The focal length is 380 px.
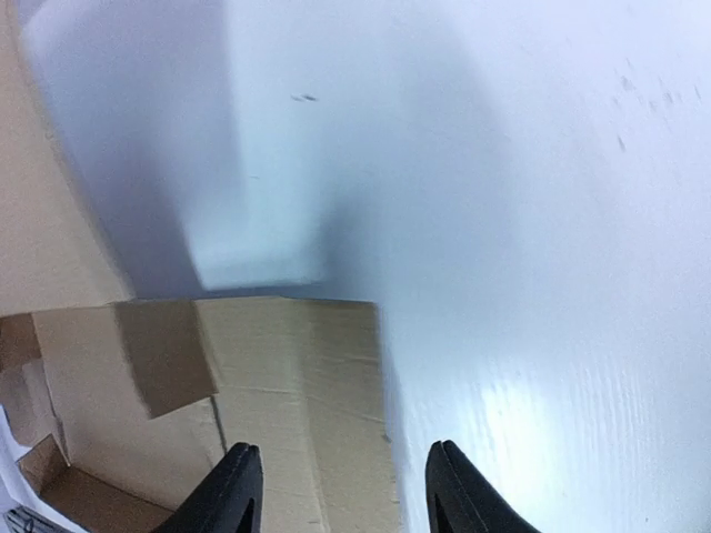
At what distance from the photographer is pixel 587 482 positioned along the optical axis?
157 millimetres

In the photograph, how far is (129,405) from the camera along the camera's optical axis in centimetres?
25.8

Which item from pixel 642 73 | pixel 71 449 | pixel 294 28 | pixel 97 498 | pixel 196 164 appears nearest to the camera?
pixel 642 73

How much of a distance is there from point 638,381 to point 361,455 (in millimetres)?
155

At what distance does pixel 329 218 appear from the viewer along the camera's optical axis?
19.6cm

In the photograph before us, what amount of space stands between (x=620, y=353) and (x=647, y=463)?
0.072 metres

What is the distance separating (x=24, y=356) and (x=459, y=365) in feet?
1.471

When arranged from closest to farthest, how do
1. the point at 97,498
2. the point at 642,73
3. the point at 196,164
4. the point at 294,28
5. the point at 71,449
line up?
the point at 642,73
the point at 294,28
the point at 196,164
the point at 97,498
the point at 71,449

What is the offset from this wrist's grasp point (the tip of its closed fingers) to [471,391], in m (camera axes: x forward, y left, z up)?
(0.083, -0.062, -0.010)

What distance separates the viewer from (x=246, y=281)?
21.4 centimetres

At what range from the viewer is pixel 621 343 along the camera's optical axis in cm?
15.1

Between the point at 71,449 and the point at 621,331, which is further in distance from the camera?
the point at 71,449

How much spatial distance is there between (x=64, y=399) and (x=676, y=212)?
1.637ft

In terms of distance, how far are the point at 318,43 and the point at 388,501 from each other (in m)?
0.268

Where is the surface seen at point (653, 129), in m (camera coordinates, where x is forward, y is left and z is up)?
(0.139, -0.152, 0.069)

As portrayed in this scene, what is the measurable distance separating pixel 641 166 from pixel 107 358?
380 mm

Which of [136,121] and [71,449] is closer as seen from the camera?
[136,121]

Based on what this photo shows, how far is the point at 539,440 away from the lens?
16.6 cm

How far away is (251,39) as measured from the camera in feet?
0.677

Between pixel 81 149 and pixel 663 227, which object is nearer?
pixel 663 227

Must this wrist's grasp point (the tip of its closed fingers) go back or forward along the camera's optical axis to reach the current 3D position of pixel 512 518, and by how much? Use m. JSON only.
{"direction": "back", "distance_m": 0.036}

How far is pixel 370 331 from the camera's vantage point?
19.2cm

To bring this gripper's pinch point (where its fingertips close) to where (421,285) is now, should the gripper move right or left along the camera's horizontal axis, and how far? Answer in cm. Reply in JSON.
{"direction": "right", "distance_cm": 3.6}

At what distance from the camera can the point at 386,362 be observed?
0.190 m

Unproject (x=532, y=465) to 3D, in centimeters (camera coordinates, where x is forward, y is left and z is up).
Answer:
(16.7, -9.8, -10.5)

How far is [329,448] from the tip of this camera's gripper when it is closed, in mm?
122

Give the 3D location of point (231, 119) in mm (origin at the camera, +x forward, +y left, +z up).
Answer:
(213, 70, 90)
